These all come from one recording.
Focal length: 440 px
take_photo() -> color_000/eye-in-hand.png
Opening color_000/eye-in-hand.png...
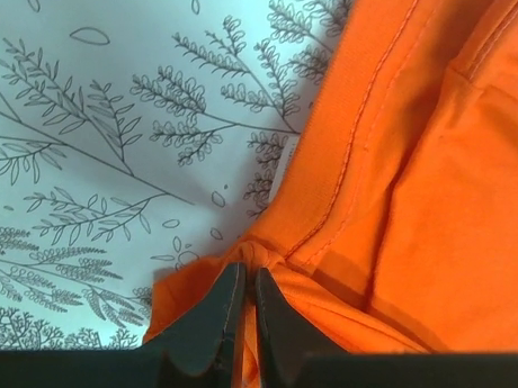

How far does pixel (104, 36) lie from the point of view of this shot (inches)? 5.5
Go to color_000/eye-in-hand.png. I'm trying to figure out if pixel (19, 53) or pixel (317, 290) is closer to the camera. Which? pixel (19, 53)
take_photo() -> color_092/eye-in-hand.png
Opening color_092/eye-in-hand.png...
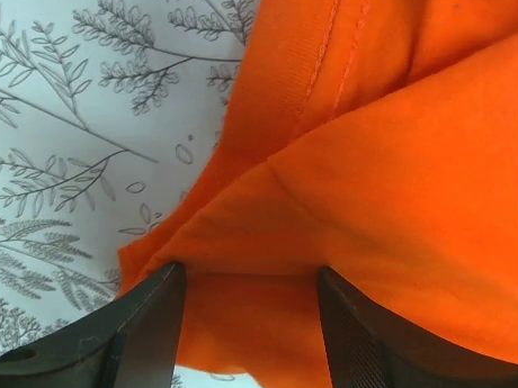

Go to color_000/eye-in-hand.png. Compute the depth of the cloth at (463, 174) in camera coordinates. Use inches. 6.8
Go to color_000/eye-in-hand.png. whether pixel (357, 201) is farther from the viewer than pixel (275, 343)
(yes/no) Yes
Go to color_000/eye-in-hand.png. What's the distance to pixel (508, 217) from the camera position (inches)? 7.2
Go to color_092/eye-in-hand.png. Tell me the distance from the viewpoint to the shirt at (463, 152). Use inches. 5.2
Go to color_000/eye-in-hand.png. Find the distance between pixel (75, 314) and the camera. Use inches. 7.2
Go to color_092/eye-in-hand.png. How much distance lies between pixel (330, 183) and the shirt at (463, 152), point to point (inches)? 1.6
